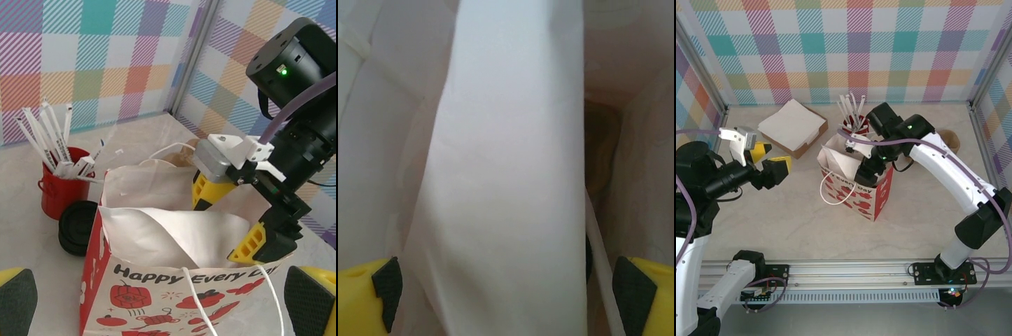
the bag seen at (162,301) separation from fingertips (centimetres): 26.8
